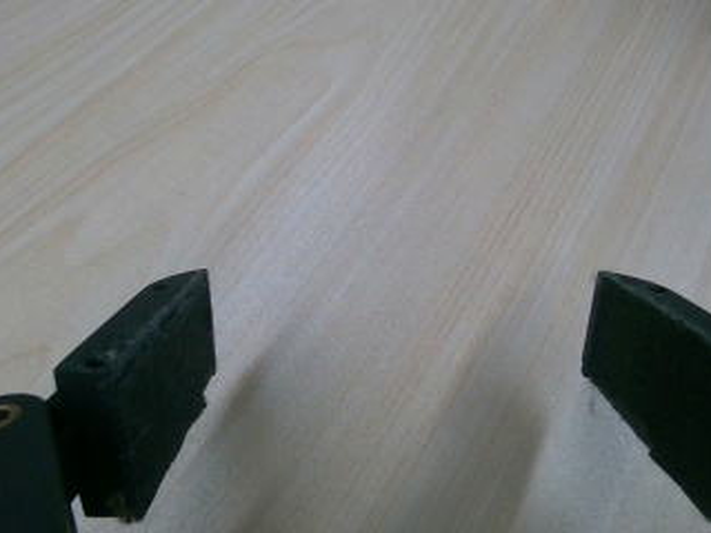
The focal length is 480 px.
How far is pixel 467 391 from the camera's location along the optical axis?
0.377ft

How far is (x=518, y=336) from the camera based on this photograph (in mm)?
122

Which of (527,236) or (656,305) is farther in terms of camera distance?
(527,236)

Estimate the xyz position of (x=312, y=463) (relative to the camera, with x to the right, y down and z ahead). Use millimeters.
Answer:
(-10, 44, 106)

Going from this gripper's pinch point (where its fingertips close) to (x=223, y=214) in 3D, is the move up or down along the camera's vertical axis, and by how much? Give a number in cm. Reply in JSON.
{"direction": "up", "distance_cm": 2.1}

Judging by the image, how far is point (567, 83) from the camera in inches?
6.49

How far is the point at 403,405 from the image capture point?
0.113 metres

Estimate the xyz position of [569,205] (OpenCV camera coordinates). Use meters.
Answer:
(0.063, -0.018, 0.141)

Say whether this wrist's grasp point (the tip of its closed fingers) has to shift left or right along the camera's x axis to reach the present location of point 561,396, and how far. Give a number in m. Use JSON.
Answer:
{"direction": "right", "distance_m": 0.039}

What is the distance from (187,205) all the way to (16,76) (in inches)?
3.17

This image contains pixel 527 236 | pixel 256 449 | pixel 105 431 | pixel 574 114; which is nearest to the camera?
pixel 105 431

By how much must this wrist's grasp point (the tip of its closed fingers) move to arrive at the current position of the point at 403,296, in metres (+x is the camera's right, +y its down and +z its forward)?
(0.002, 0.001, 0.013)

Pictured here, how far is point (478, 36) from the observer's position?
0.570ft

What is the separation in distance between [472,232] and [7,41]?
0.169 meters

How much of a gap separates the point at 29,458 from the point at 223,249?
0.081 m

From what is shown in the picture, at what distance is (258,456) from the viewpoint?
107mm

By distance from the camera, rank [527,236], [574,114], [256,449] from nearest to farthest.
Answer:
[256,449], [527,236], [574,114]

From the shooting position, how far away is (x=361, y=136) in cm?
15.0

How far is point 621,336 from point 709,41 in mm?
159

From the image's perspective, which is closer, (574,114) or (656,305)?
(656,305)

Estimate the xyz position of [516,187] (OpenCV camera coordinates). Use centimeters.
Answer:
(4.8, -2.4, 14.3)

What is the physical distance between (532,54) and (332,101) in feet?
0.247

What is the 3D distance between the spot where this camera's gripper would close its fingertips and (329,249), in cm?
2.8

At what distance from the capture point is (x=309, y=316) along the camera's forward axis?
0.122 meters

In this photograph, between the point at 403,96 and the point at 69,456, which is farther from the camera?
the point at 403,96

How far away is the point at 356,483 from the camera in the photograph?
0.105 m

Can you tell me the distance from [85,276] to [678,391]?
0.132 metres
